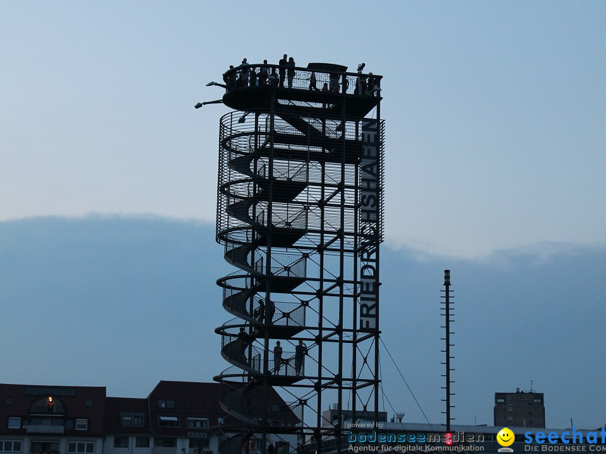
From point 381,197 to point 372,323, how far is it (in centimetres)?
742

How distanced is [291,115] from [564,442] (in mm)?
28154

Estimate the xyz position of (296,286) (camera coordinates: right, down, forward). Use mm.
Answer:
(-376, 3383, 57875)

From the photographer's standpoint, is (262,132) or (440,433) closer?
(262,132)

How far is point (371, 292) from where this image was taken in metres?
57.0

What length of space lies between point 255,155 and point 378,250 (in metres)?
8.80

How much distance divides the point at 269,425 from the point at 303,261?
30.4ft

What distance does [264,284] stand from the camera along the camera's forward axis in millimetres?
57186

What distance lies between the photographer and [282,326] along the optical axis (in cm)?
5578

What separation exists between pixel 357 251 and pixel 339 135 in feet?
23.2

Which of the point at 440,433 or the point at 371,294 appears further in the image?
the point at 440,433

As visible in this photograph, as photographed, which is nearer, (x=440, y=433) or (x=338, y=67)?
(x=338, y=67)

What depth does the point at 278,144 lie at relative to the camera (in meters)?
58.8

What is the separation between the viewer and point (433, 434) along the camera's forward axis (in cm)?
7219

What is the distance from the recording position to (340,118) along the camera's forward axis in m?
59.6

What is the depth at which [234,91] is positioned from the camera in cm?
5869

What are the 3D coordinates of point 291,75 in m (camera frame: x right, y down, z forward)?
(-0.64, -8.75, 59.03)

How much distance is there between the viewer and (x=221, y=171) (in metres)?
59.0

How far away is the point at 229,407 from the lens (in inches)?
2254

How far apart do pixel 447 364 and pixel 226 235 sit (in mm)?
14840

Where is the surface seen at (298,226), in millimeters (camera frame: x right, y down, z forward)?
(-266, -53, 57281)
